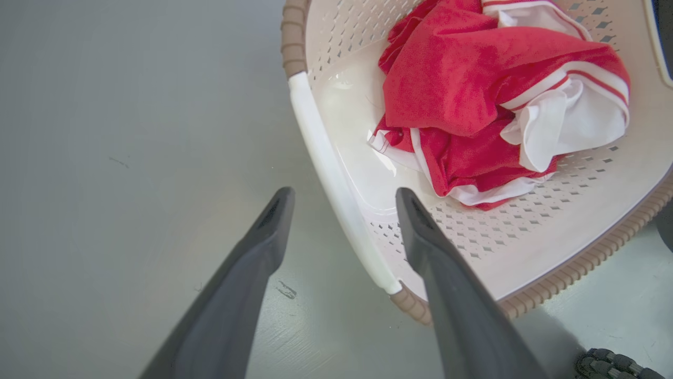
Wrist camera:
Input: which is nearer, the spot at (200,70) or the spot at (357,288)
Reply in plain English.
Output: Comparing the spot at (200,70) with the spot at (357,288), the nearer to the camera is the spot at (200,70).
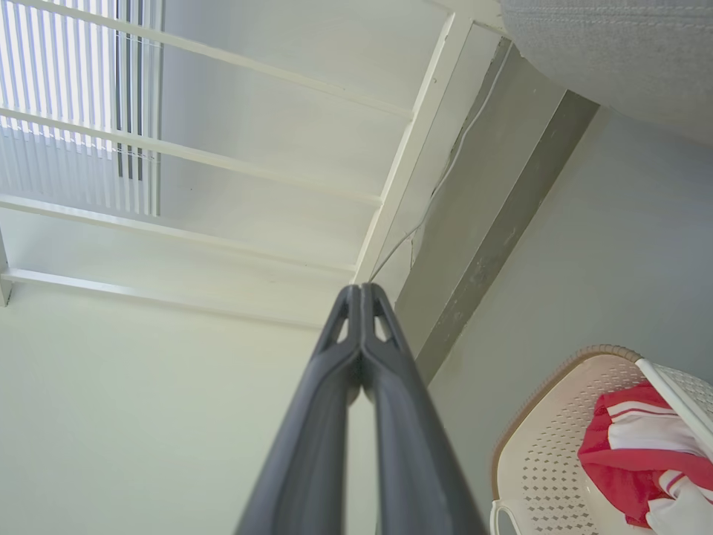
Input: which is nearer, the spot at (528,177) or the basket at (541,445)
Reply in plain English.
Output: Comparing the spot at (528,177) with the basket at (541,445), the nearer to the camera is the basket at (541,445).
